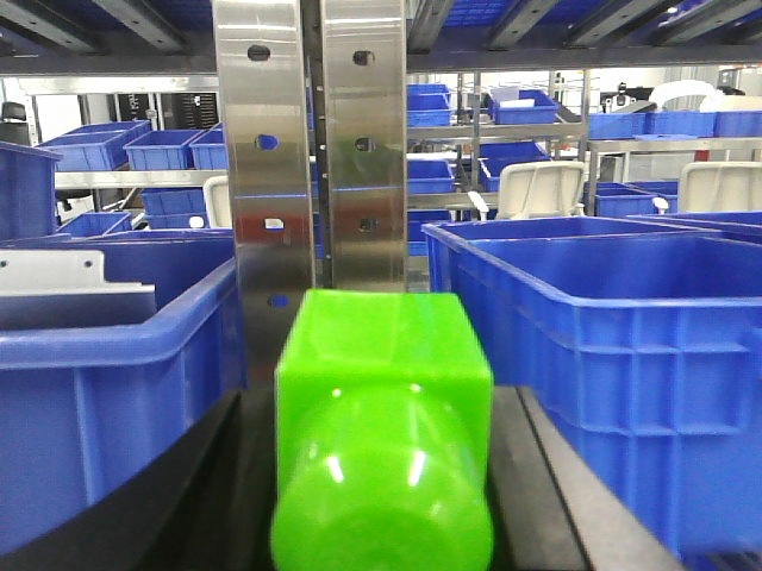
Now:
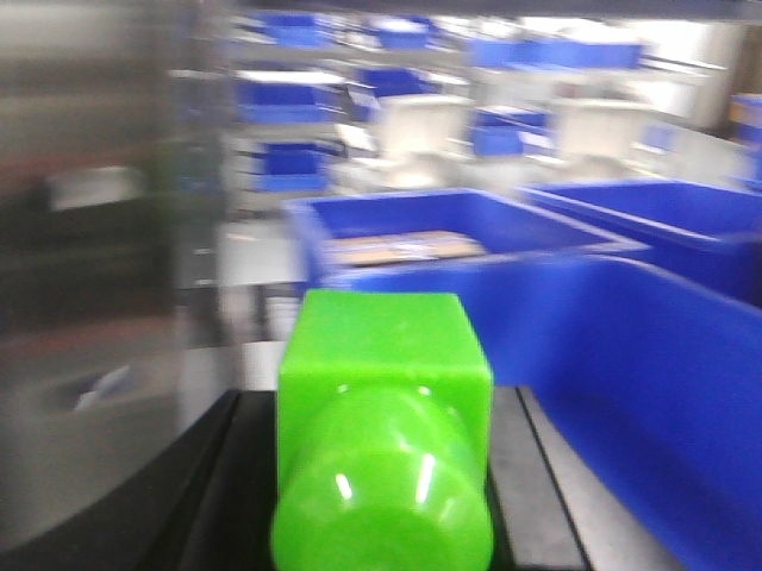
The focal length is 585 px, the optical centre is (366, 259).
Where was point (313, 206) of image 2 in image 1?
[447, 230]
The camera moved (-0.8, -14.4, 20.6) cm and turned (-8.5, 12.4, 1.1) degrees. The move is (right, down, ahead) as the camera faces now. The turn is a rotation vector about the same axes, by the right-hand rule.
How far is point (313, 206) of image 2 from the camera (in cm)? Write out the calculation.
Match in image 1: (447, 230)
Lens distortion: small
Without the rotation = (447, 230) rotated by (8.5, -12.4, -1.1) degrees = (318, 141)
Shift in y = 141 - 206 = -65 px
Pixels from centre = 141 - 259 = -118 px
Depth = (focal length × move down - pixels from centre × move ahead) / shift = (585 × (-14.4) - (-118) × 20.6) / (-65) = (-8424 - (-2430.8)) / (-65) = -5993.2 / (-65) = 92.2 cm
